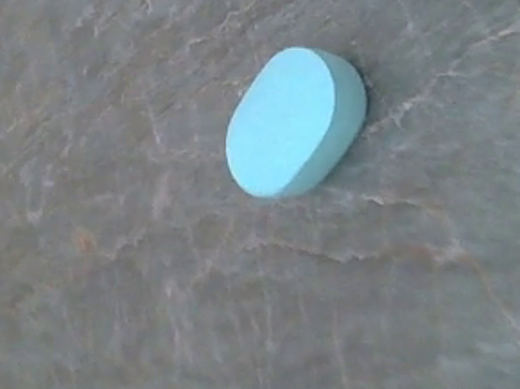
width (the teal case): 4.5 centimeters
